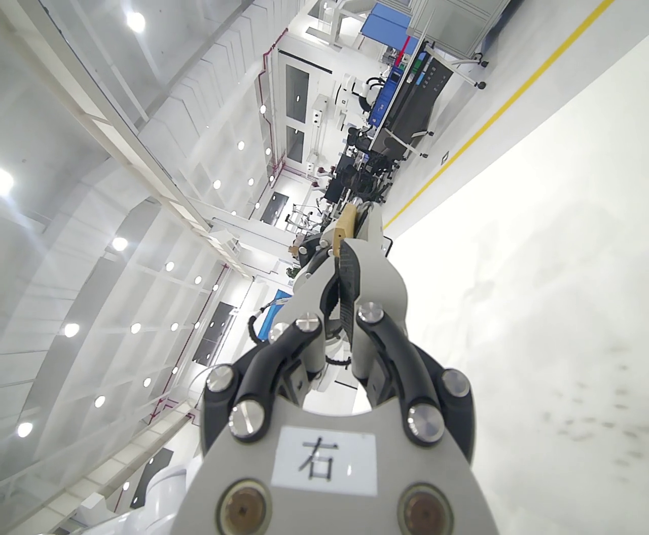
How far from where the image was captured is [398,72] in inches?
101.76

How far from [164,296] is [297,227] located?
11.319 ft

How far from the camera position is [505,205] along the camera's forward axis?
13.22 inches

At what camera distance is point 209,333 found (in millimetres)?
6012

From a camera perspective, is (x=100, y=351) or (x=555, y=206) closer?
(x=555, y=206)

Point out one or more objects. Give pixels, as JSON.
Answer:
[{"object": "padlock", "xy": [347, 221]}]

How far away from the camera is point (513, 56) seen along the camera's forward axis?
5.779ft

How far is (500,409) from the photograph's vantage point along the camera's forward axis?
0.231m

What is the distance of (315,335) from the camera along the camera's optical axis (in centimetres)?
8.3

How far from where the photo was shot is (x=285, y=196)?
6.675 meters

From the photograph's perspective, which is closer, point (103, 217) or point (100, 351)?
point (103, 217)

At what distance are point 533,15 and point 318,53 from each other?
5.234 m

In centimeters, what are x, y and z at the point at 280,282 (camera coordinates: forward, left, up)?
(644.8, 114.1, -84.0)

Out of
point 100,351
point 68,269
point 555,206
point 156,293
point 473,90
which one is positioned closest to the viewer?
point 555,206

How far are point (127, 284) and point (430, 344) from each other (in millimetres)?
4805

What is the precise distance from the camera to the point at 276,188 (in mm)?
6708

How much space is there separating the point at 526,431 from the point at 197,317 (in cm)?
690.8

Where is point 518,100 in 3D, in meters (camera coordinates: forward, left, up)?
(1.525, -1.309, 0.997)
